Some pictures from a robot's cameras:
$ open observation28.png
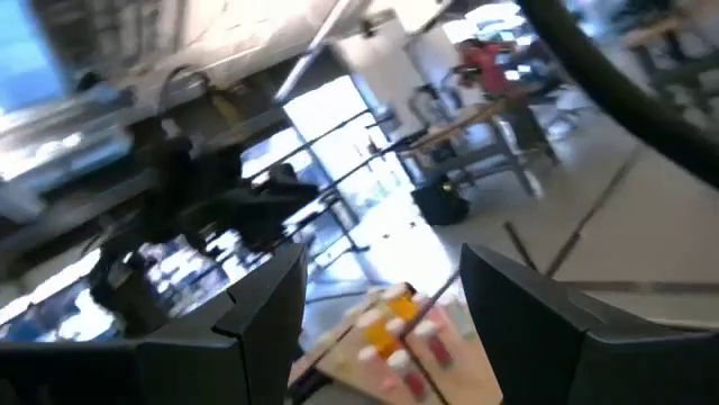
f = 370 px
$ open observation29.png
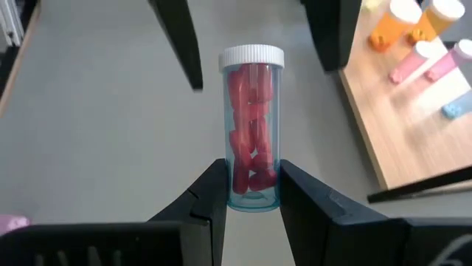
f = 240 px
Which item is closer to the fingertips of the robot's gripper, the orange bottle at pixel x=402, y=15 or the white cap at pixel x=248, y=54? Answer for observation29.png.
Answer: white cap
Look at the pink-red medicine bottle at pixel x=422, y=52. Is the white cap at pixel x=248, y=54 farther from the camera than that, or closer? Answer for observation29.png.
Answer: closer
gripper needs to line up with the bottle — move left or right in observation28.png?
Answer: right
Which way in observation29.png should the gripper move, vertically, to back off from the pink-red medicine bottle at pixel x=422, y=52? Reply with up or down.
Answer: down
